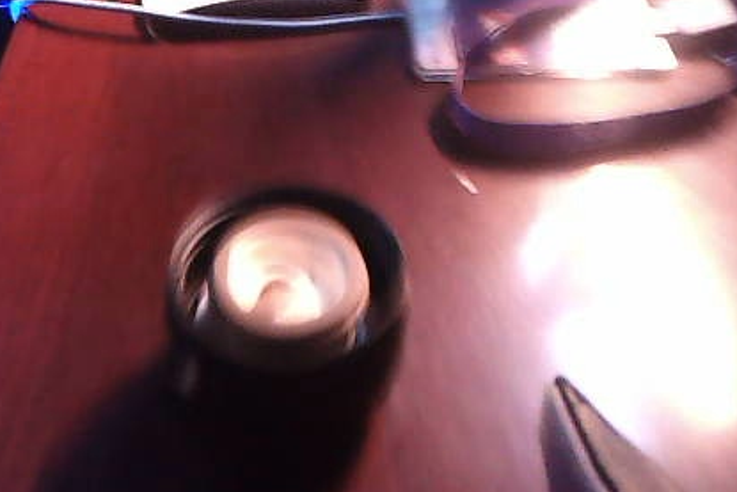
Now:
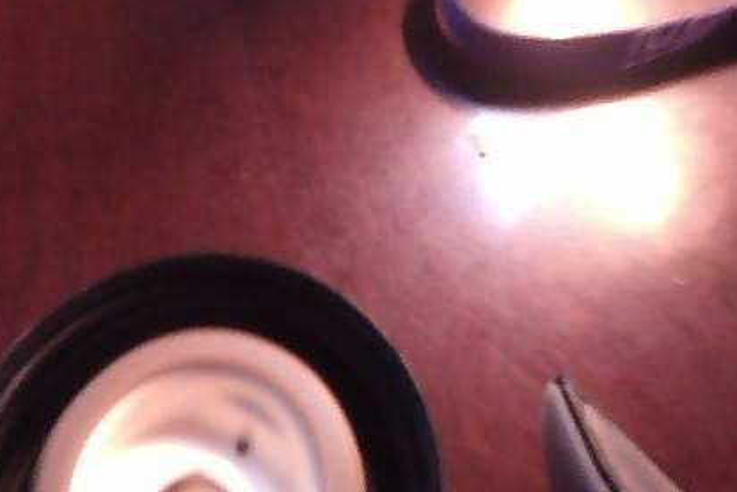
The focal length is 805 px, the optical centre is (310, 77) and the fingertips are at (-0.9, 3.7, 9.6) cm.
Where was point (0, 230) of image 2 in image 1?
[179, 210]
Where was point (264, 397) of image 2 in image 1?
[322, 247]
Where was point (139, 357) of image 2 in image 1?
[262, 226]
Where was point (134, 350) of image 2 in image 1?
[259, 223]
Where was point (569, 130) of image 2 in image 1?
[532, 184]
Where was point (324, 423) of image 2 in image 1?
[350, 257]
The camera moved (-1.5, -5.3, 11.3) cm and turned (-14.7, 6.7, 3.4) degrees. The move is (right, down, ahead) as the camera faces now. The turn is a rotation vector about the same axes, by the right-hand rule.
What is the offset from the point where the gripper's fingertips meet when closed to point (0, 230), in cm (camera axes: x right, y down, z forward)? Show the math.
In image 1: (179, 210)
Lens distortion: small
With the camera's turn undone = (179, 210) rotated by (14.7, -6.7, -3.4) degrees = (84, 13)
Parallax in y = 13 − 230 = -217 px
Pixels from centre = 13 − 77 = -64 px
Depth = (focal length × move down − pixels from centre × move ahead) / parallax = (805 × (-5.3) − (-64) × 11.3) / (-217) = (-4266.5 − (-723.2)) / (-217) = -3543.3 / (-217) = 16.3 cm
Right of the camera = (x − centre x) × depth / focal length = (0 − 310) × 16.3 / 805 = -6.3 cm
Down from the camera = (y − centre y) × depth / focal length = (230 − 77) × 16.3 / 805 = 3.1 cm
Offset = (right, down, depth) − fingertips = (-6.3, 3.1, 16.3) − (-0.9, 3.7, 9.6) = (-5.4, -0.6, 6.7) cm
Between the fingers? no
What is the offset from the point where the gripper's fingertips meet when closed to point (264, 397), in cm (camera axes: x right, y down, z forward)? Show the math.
In image 1: (322, 247)
Lens distortion: small
With the camera's turn undone = (322, 247) rotated by (14.7, -6.7, -3.4) degrees = (232, 40)
Parallax in y = 40 − 397 = -357 px
Pixels from centre = 40 − 77 = -37 px
Depth = (focal length × move down − pixels from centre × move ahead) / parallax = (805 × (-5.3) − (-37) × 11.3) / (-357) = (-4266.5 − (-418.1)) / (-357) = -3848.4 / (-357) = 10.8 cm
Right of the camera = (x − centre x) × depth / focal length = (264 − 310) × 10.8 / 805 = -0.6 cm
Down from the camera = (y − centre y) × depth / focal length = (397 − 77) × 10.8 / 805 = 4.3 cm
Offset = (right, down, depth) − fingertips = (-0.6, 4.3, 10.8) − (-0.9, 3.7, 9.6) = (0.3, 0.6, 1.2) cm
Between the fingers? maybe
